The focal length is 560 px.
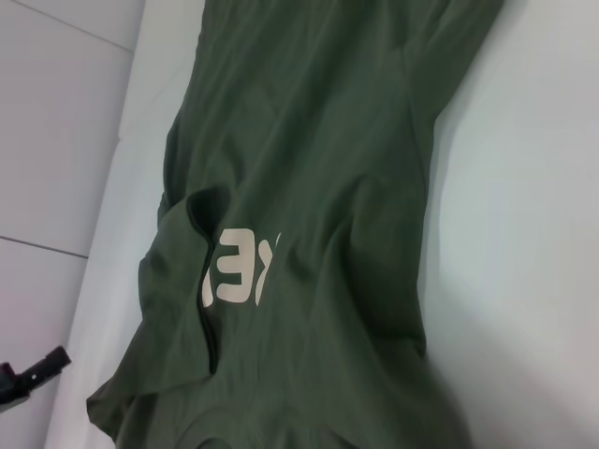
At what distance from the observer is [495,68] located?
26.0 centimetres

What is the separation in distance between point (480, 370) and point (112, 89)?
0.96 metres

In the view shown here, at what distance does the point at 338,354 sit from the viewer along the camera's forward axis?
25.8cm

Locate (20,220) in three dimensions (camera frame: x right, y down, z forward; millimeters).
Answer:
(-450, -12, 905)

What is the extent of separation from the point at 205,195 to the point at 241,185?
5.6cm

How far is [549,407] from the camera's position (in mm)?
200

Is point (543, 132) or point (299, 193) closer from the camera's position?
point (543, 132)

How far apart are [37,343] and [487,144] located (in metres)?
0.83

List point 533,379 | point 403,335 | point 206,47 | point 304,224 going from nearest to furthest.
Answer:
1. point 533,379
2. point 403,335
3. point 304,224
4. point 206,47

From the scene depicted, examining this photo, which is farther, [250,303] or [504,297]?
[250,303]

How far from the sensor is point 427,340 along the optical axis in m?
0.26

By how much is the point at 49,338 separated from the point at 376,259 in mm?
767

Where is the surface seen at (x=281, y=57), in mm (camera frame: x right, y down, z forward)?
(-19, -137, 458)

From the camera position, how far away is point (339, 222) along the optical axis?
0.31m

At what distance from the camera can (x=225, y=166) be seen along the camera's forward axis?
19.21 inches

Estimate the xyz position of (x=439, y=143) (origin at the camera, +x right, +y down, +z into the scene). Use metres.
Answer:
(0.065, -0.041, 0.276)

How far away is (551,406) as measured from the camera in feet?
0.65

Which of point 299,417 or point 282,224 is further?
point 282,224

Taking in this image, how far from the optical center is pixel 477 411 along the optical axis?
0.22 metres

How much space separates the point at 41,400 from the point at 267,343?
67.7 centimetres

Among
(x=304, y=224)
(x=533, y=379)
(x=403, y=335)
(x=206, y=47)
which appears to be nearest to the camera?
(x=533, y=379)

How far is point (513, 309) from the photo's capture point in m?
0.22

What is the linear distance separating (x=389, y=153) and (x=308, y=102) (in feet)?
0.36
